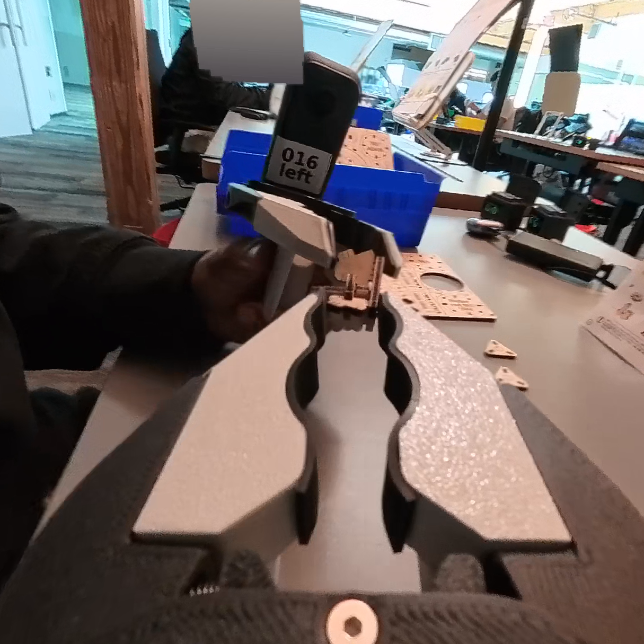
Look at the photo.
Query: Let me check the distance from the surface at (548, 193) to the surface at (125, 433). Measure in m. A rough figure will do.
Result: Roughly 3.0 m in a straight line.
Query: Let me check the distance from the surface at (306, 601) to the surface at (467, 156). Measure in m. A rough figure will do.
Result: Roughly 4.6 m in a straight line.
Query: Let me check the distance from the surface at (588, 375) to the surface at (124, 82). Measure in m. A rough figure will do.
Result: Roughly 1.9 m in a straight line.
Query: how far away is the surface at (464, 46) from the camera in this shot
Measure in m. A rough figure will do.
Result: I'd say 1.2 m.
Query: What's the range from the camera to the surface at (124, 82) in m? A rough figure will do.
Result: It's about 1.7 m away.
